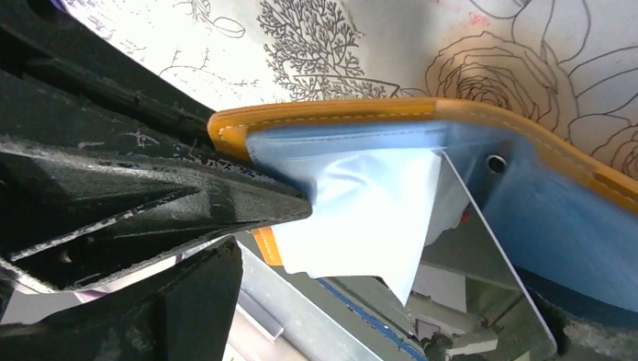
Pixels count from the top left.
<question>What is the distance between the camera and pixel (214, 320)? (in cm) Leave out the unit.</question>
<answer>11.9</answer>
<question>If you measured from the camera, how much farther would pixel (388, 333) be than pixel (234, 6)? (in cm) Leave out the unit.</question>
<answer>11.1</answer>
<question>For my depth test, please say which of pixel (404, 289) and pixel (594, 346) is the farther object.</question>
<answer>pixel (404, 289)</answer>
